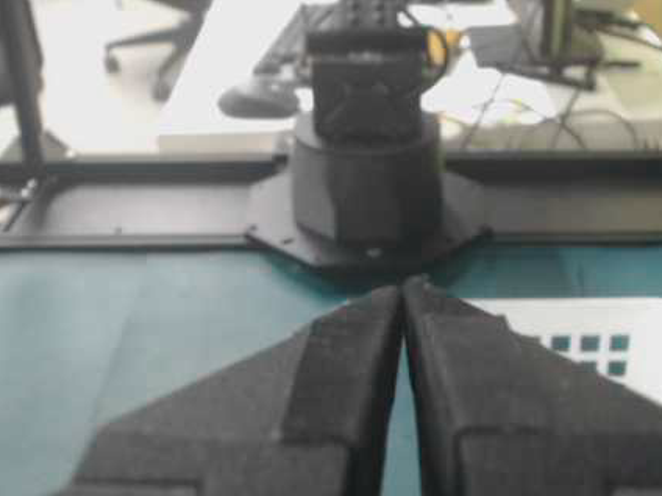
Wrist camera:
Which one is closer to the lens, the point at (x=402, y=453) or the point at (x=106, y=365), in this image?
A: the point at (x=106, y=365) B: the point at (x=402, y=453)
B: the point at (x=402, y=453)
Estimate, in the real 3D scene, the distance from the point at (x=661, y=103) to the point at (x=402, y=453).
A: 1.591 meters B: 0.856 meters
B: 0.856 meters
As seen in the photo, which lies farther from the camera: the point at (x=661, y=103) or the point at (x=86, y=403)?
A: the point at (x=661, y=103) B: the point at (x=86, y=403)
A: the point at (x=661, y=103)
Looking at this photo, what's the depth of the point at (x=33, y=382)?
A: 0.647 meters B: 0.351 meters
A: 0.647 meters
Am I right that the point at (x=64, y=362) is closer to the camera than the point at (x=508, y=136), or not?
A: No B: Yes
B: Yes
